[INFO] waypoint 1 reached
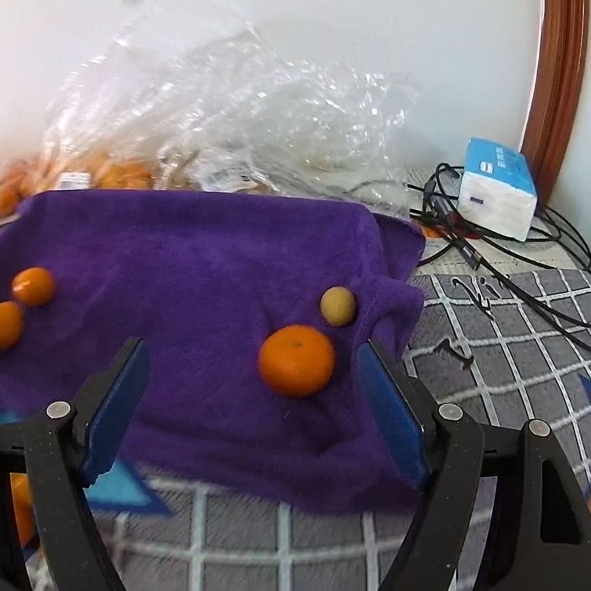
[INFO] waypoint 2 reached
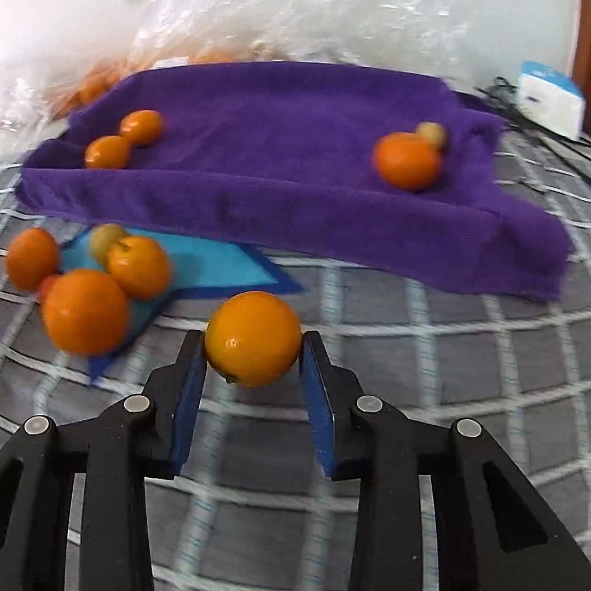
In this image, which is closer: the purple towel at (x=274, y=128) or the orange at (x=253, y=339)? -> The orange
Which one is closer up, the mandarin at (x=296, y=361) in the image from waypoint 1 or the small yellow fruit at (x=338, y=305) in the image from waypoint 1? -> The mandarin
